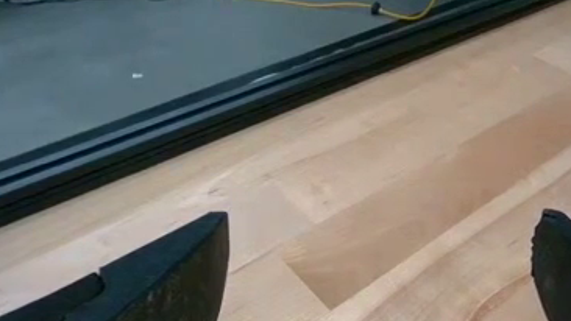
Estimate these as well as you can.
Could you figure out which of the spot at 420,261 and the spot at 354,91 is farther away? The spot at 354,91.
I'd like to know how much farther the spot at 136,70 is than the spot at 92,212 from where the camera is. 1692 mm.
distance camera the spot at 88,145 318 mm.
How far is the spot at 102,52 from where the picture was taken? 2103 mm.
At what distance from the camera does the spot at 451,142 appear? 343 mm.
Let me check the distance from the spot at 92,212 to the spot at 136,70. 1792 mm.
